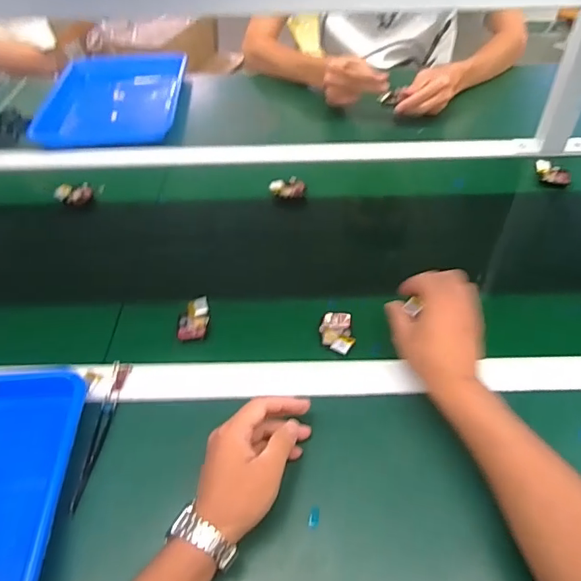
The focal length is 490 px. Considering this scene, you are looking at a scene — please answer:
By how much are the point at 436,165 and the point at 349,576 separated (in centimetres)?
60.9

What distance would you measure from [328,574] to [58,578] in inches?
9.10

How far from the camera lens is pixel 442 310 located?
18.81 inches

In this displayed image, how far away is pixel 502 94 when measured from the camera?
0.95 m

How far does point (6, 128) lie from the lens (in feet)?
2.96

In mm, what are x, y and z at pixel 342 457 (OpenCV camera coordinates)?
(52, 163, 477)

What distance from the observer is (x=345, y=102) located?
85.5 cm

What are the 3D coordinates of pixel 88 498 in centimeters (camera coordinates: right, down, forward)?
(-18.8, 19.5, 47.1)

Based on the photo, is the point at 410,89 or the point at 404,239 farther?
the point at 404,239

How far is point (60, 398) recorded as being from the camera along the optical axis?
50.9cm

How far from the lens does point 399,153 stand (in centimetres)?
80.7

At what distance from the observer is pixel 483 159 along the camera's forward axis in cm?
76.8

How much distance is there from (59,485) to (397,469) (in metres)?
0.31

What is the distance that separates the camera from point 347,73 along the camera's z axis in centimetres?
81.8

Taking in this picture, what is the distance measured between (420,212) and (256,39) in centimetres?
55.5

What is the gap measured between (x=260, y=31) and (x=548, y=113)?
601 millimetres

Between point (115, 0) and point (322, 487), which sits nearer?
point (115, 0)

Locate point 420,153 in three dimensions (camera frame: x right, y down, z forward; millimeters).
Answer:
(217, -228, 798)

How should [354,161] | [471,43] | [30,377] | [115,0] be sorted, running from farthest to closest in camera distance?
[471,43]
[354,161]
[30,377]
[115,0]

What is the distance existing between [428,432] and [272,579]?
0.20 meters

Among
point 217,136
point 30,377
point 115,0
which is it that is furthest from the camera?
point 217,136

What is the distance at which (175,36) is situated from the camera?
7.077 feet

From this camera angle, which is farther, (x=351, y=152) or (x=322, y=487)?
(x=351, y=152)
